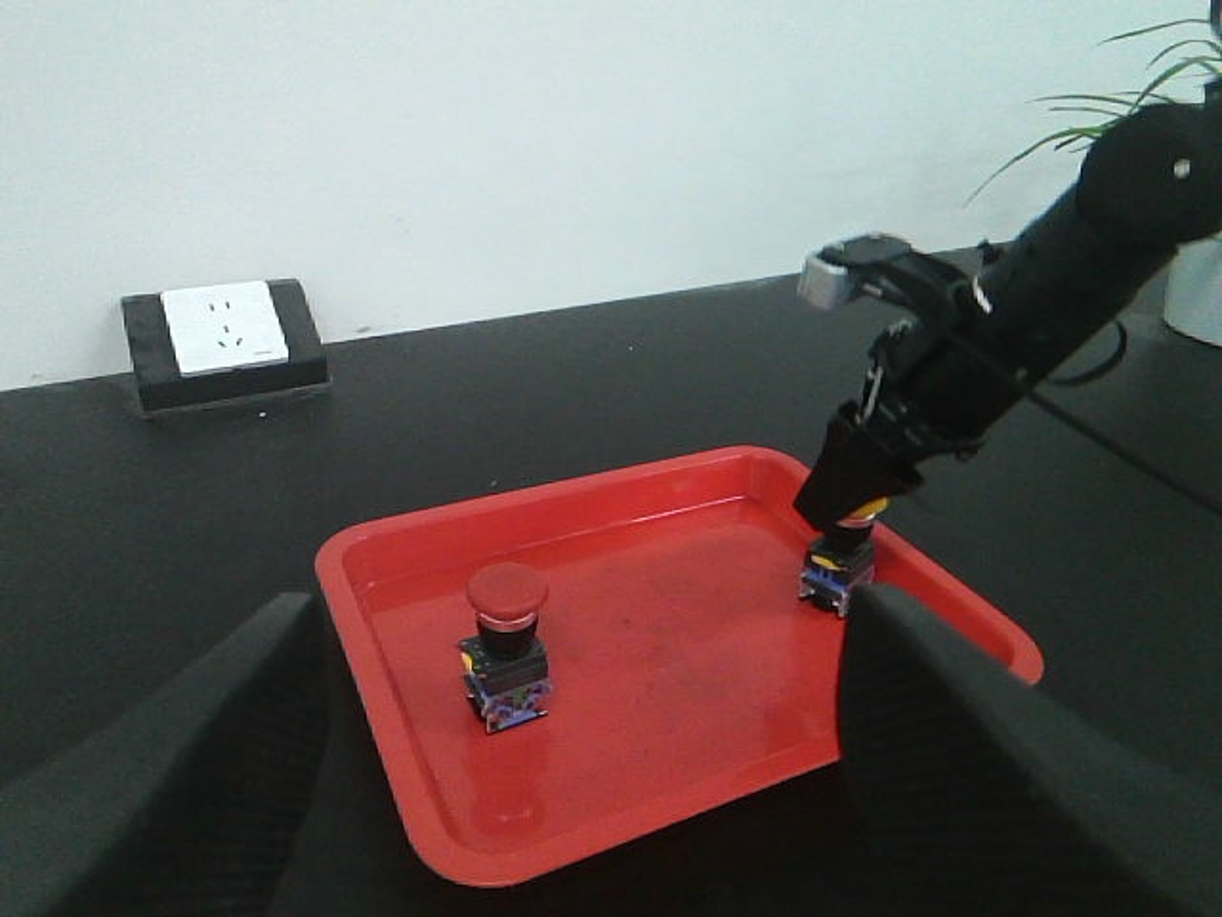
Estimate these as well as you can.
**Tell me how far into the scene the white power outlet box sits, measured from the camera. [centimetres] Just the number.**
79.9

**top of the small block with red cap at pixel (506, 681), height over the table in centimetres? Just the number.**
8.2

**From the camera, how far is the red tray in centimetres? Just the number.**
50.3

